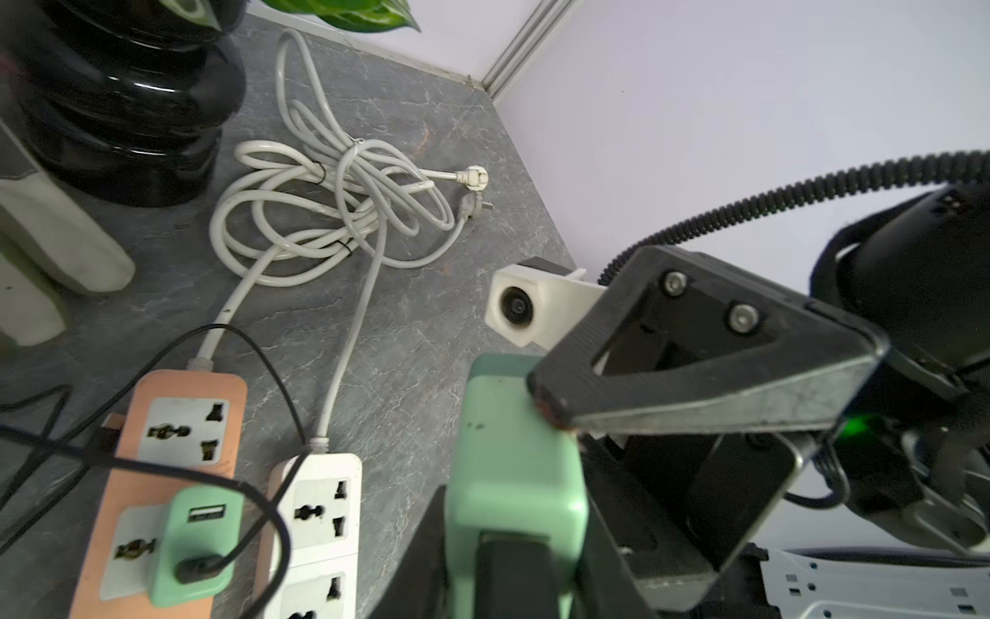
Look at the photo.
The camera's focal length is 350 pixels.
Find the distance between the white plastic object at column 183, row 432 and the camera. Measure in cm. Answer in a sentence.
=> Looking through the camera, the white plastic object at column 183, row 432 is about 18.8 cm away.
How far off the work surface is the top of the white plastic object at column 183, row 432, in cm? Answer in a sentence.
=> The top of the white plastic object at column 183, row 432 is 3.0 cm above the work surface.
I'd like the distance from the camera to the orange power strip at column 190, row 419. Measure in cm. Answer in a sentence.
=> The camera depth at the orange power strip at column 190, row 419 is 18.9 cm.
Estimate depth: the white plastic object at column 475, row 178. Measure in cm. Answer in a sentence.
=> The camera's distance to the white plastic object at column 475, row 178 comes out to 47.5 cm.
